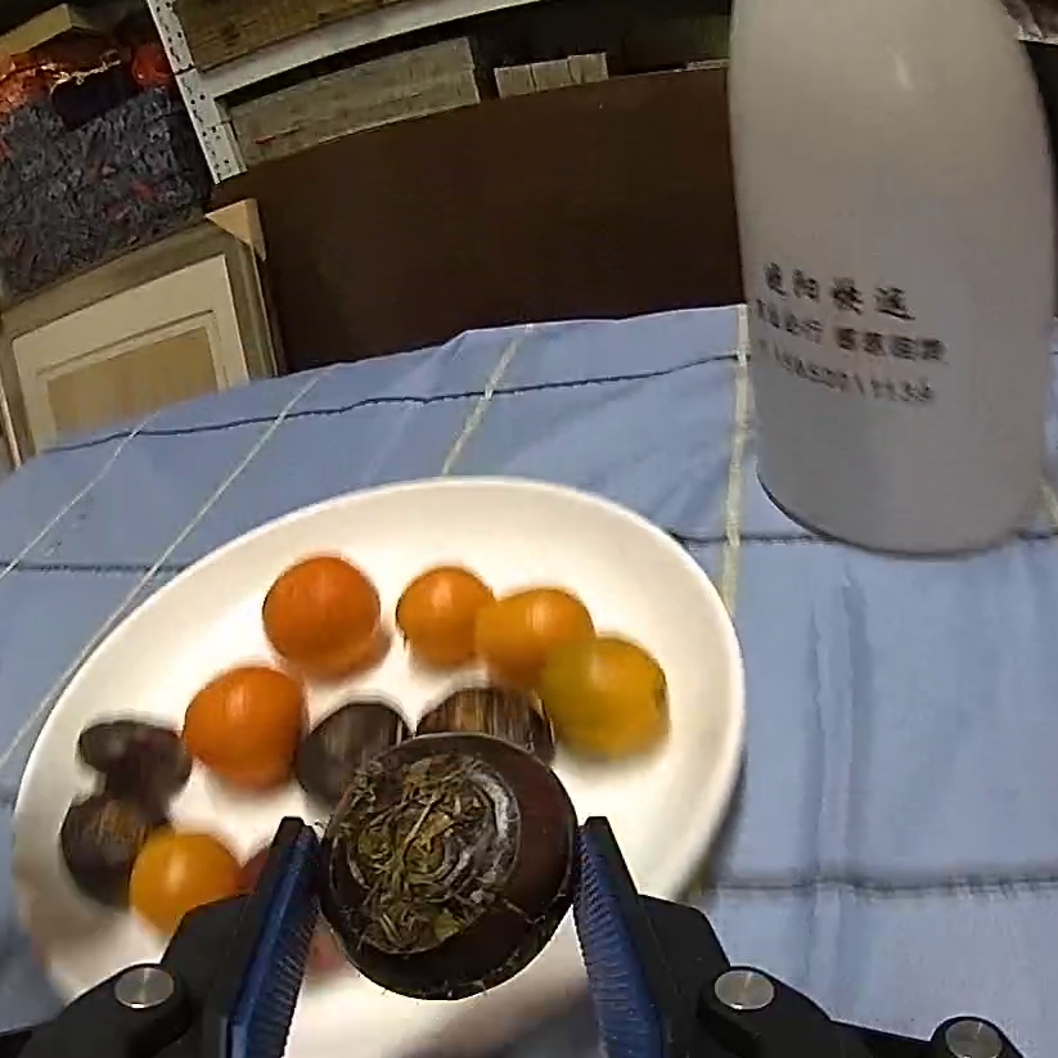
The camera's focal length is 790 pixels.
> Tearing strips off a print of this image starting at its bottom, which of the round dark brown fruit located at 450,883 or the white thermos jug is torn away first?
The round dark brown fruit.
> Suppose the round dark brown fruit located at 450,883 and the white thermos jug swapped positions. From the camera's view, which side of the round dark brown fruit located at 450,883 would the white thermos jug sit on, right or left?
Left.
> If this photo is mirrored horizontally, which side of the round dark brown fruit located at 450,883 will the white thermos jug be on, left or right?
Left.
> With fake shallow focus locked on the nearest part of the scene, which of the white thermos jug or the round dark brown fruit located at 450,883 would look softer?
The white thermos jug.
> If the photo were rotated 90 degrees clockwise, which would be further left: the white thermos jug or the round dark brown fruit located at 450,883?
The round dark brown fruit.
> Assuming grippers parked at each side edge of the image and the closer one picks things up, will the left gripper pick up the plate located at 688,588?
No.
